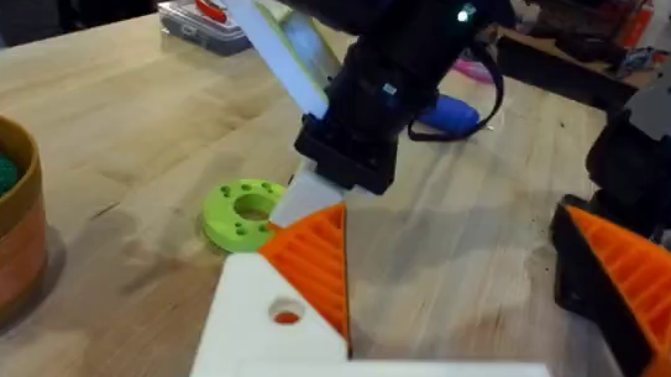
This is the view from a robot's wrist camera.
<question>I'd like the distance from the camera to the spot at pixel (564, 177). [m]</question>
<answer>0.605 metres.</answer>
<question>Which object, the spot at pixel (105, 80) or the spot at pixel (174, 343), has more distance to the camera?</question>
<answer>The spot at pixel (105, 80).</answer>
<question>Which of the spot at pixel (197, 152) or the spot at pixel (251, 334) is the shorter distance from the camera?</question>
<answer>The spot at pixel (251, 334).</answer>
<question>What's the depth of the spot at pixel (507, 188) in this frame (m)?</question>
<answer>0.552 metres.</answer>
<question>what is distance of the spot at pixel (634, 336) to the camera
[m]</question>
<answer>0.118 metres.</answer>
